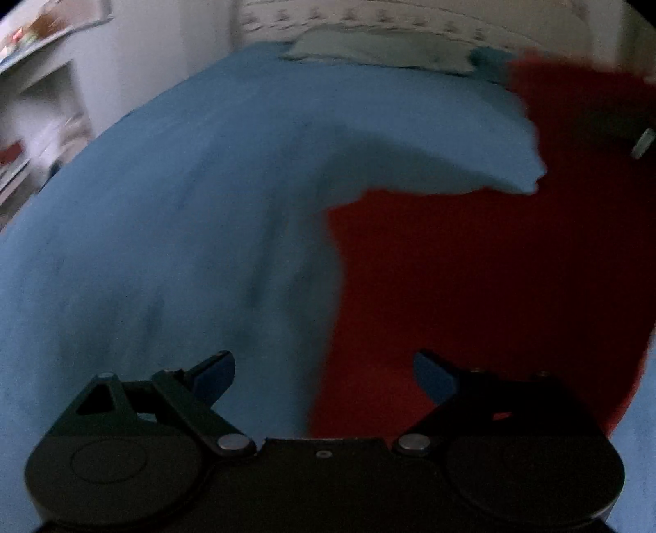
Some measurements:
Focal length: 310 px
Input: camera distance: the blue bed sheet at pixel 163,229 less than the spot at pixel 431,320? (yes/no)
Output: no
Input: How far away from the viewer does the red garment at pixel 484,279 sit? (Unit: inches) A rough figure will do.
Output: 9 in
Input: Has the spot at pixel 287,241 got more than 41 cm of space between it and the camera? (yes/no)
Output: no
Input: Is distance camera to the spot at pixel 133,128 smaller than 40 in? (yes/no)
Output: yes
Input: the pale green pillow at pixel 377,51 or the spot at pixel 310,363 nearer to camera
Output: the spot at pixel 310,363
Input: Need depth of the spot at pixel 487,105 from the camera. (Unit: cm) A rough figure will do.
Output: 61 cm
